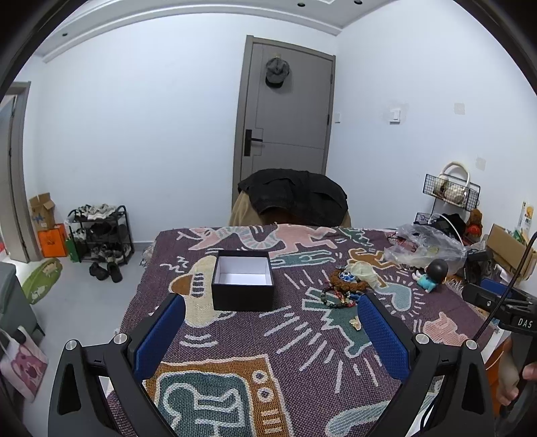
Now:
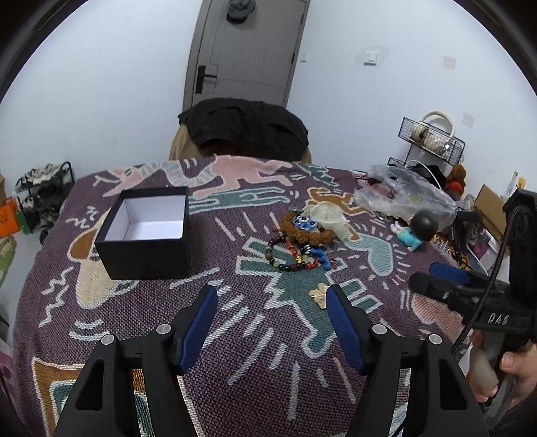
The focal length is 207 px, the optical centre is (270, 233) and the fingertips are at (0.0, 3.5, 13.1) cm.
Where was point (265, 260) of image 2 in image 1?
[321, 302]
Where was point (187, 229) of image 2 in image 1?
[273, 280]
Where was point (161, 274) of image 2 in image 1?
[253, 308]
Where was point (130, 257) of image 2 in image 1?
[237, 295]
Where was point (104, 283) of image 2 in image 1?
[208, 312]
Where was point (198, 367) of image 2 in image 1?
[281, 361]
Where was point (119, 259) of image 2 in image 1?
[229, 296]
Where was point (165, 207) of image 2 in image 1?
[251, 265]
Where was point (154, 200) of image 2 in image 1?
[243, 259]
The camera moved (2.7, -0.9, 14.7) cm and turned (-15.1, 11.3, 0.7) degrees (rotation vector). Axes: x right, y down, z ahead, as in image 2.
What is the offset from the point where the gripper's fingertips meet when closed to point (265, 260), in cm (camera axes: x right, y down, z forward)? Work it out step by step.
Match in image 1: (321, 302)
Lens distortion: too large to triangulate
Depth ≈ 27.4 cm
Right of the camera = (x − centre x) × depth ÷ focal length = (265 − 270) × 27.4 ÷ 207 = -0.7 cm
Down from the camera = (y − centre y) × depth ÷ focal length = (260 − 233) × 27.4 ÷ 207 = 3.6 cm
From the fingertips = (right, down, depth) − fingertips = (-0.7, 3.6, 27.4) − (0.0, 3.5, 13.1) = (-0.7, 0.1, 14.3) cm
If I closed now, would that point be between the fingertips? no
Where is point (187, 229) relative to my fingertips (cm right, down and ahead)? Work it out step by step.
Match in image 1: (273, 280)
Lens distortion: too large to triangulate
Depth ≈ 22.6 cm
Right of the camera ≈ -9.6 cm
Down from the camera ≈ -0.5 cm
From the fingertips = (right, down, depth) − fingertips = (-9.6, -0.5, 22.6) − (0.0, 3.5, 13.1) = (-9.6, -4.0, 9.5) cm
If I closed now, would that point be between the fingertips? no
